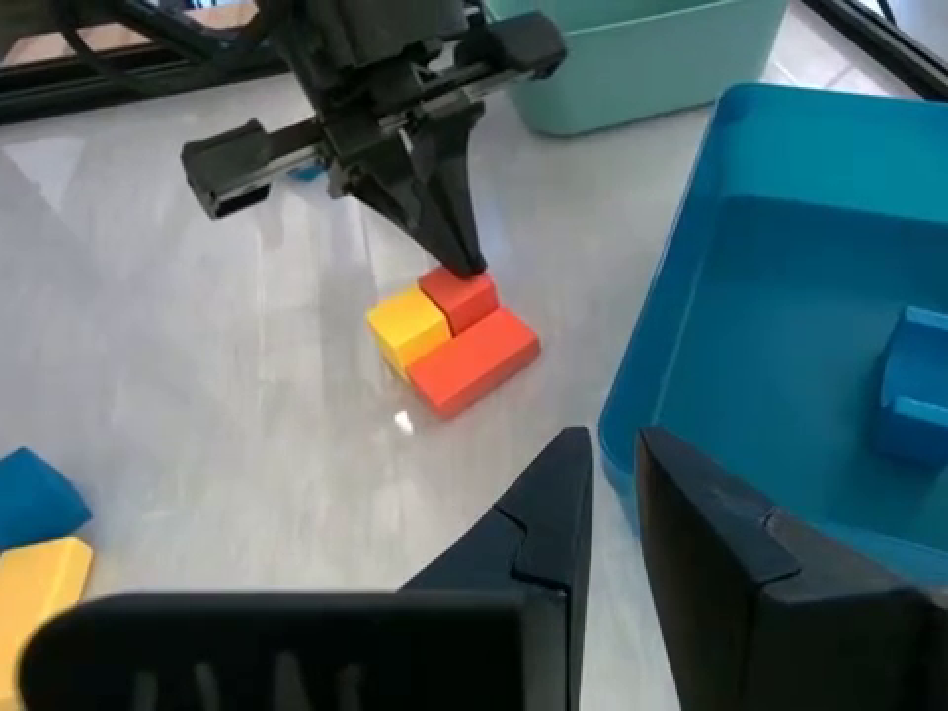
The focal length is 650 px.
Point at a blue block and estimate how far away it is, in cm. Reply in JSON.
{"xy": [925, 370], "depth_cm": 27.9}
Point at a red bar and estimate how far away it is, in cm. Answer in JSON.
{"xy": [476, 366], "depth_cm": 30.1}
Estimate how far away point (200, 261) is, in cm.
38.9
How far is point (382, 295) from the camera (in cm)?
35.8
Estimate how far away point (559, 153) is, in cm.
43.3
